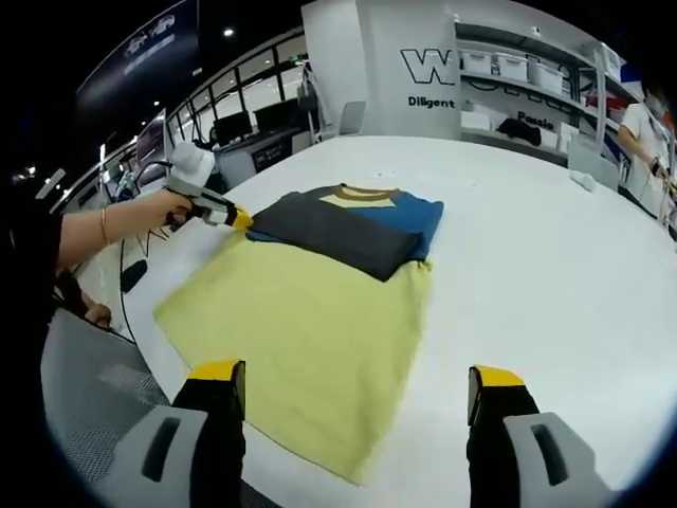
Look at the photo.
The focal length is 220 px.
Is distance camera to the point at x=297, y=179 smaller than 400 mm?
No
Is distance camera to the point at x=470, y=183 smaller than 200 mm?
No
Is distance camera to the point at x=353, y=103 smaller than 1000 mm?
No
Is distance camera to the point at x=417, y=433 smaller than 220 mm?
Yes
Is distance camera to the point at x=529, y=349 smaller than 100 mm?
No
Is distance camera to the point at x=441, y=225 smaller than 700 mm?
Yes
